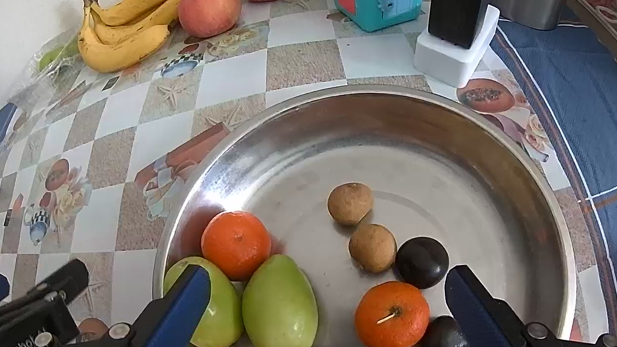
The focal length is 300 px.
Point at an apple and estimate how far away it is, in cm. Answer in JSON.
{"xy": [279, 302], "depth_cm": 13.2}
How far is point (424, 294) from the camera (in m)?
0.157
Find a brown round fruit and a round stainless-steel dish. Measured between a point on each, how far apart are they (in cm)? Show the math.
Brown round fruit: pixel (350, 202), depth ≈ 16.4 cm
Round stainless-steel dish: pixel (445, 175), depth ≈ 18.3 cm
Offset across the image ≈ 6.6 cm
Depth offset = 18.3 − 16.4 = 1.9 cm
Distance = √(offset across the image² + depth offset²) = √(6.6² + 1.9²) = 6.9 cm
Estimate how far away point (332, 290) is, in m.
0.165
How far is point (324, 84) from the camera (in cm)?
23.4
